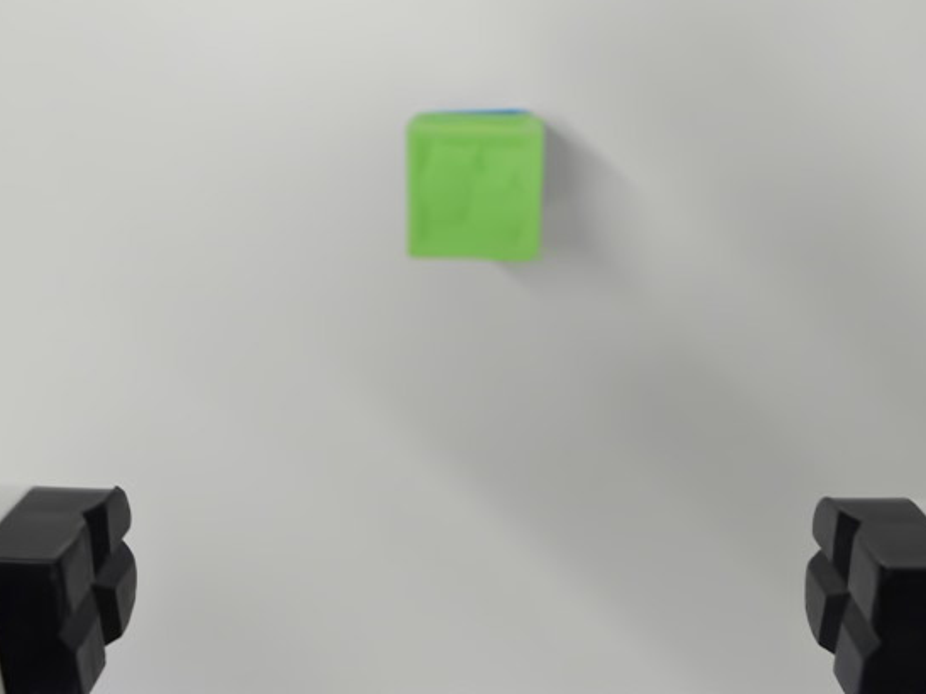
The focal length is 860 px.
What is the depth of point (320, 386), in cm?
47.6
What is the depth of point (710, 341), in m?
0.470
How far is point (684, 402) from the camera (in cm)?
48.0
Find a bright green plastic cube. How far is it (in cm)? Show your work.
Position in the image: (473, 161)
Edges: (408, 186), (542, 186)
Size in pixels = 542 - 408 = 134 px
Real size ≈ 5.3 cm
Distance from the camera = focal length · real size / size in pixels = 860 · 5.3 / 134 = 34.0 cm
